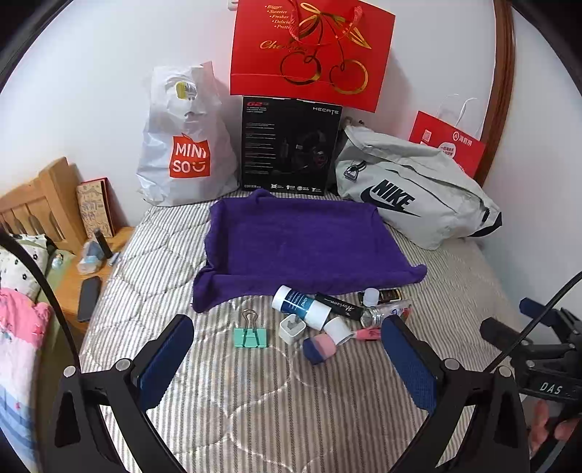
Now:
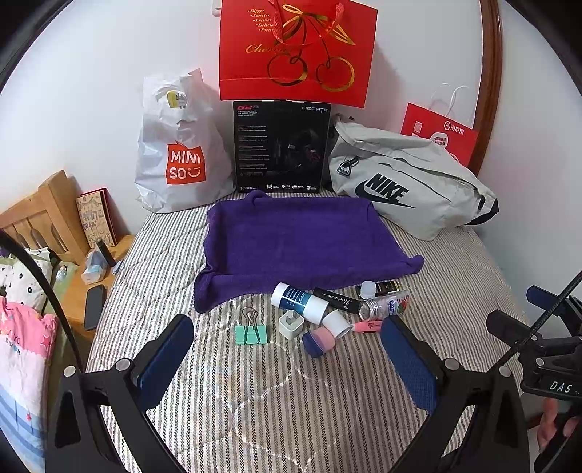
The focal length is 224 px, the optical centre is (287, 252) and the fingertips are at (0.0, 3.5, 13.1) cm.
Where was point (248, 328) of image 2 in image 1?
[247, 331]
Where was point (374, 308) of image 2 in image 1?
[377, 316]
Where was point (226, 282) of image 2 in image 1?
[227, 282]
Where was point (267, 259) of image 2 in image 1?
[268, 261]
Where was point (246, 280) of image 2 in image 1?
[247, 281]
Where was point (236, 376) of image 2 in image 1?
[233, 380]
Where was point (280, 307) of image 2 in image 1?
[282, 311]
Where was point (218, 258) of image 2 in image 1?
[219, 257]
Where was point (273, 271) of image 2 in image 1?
[275, 273]
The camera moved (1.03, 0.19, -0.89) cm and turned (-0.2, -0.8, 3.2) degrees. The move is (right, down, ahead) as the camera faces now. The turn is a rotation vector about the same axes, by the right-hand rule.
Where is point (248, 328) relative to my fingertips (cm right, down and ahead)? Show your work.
Same point in image 1: (247, 331)
Lens distortion: small
Without the rotation = (247, 331) rotated by (0.2, 0.8, -3.2) degrees = (255, 332)
Shift in x = 255 − 248 = 7 px, too small to triangulate
Estimated depth ≈ 27.7 cm
Right of the camera ≈ -5.2 cm
Down from the camera ≈ 10.0 cm
From the fingertips = (right, down, depth) − fingertips = (-5.2, 10.0, 27.7) − (0.0, 3.5, 13.1) = (-5.2, 6.5, 14.6) cm
Would the fingertips close on that exact spot? no
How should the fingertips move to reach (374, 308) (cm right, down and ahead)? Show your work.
Same point in image 1: (377, 316)
Lens distortion: too large to triangulate
Estimated depth ≈ 28.3 cm
Right of the camera ≈ 11.9 cm
Down from the camera ≈ 7.7 cm
From the fingertips = (right, down, depth) − fingertips = (11.9, 7.7, 28.3) − (0.0, 3.5, 13.1) = (11.9, 4.2, 15.2) cm
Would the fingertips close on that exact spot? no
